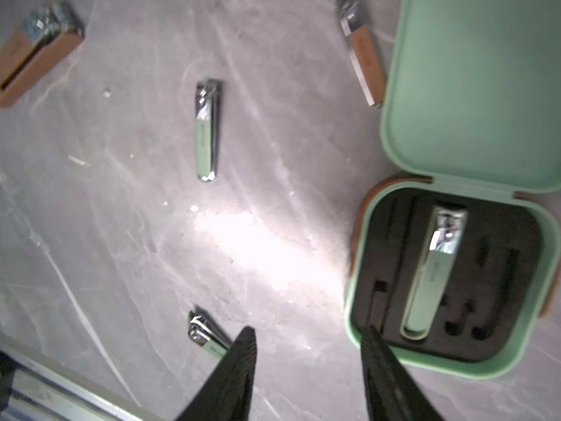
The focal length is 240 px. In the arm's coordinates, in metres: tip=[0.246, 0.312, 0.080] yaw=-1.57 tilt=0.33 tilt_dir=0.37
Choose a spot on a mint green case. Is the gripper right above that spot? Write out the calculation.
Mint green case: at (502, 72)
Spot straight below the gripper: (309, 267)
Offset right in the picture ~ 0.105 m
Offset up in the picture ~ 0.114 m
Picture right, in the arm's axes = (cos(yaw), sin(yaw)) = (cos(-1.57), sin(-1.57)) = (0.001, -1.000)
Picture up, in the arm's axes = (-sin(yaw), cos(yaw)) = (1.000, 0.001)
Move = offset right * picture right + offset up * picture up = 0.105 * (0.001, -1.000) + 0.114 * (1.000, 0.001) = (0.114, -0.105) m
New position = tip + move = (0.246, 0.312) + (0.114, -0.105) = (0.360, 0.207) m
Length of the move = sqrt(0.114**2 + (-0.105)**2) = 0.155 m
Lined up (within 0.02 m)? 0.155 >= 0.02, so no
